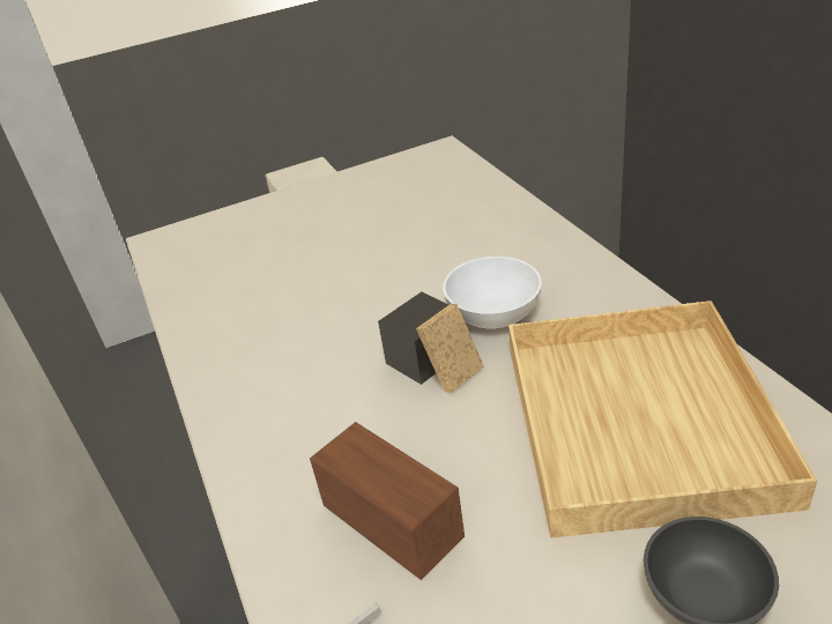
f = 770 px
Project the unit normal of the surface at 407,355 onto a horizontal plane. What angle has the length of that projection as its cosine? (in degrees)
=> 0
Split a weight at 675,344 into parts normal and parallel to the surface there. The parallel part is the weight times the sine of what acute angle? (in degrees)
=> 0
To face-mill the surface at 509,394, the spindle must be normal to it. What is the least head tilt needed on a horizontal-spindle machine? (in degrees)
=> 90
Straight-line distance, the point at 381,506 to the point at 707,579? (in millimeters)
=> 238
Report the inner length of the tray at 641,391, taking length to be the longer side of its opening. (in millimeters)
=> 220
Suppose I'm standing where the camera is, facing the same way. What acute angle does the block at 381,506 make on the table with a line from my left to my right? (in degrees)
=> 43
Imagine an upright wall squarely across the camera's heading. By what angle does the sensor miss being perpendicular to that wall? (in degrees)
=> 53
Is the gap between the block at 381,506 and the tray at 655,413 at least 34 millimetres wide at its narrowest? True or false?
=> True
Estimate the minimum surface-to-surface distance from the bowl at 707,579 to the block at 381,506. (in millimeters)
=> 134
